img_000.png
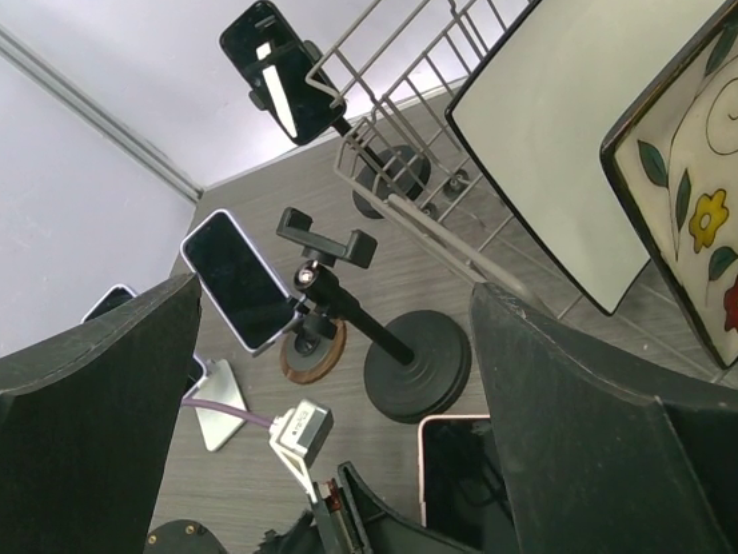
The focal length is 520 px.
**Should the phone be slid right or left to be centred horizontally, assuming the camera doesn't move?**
right

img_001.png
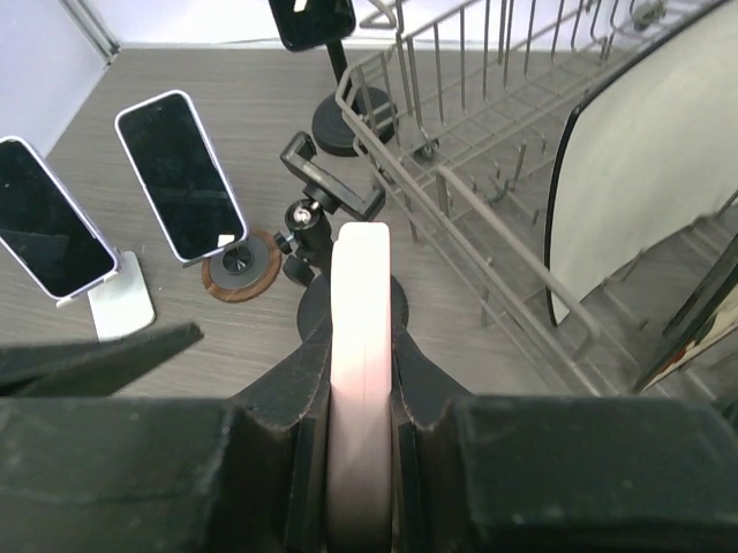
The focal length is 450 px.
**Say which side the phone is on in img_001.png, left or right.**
left

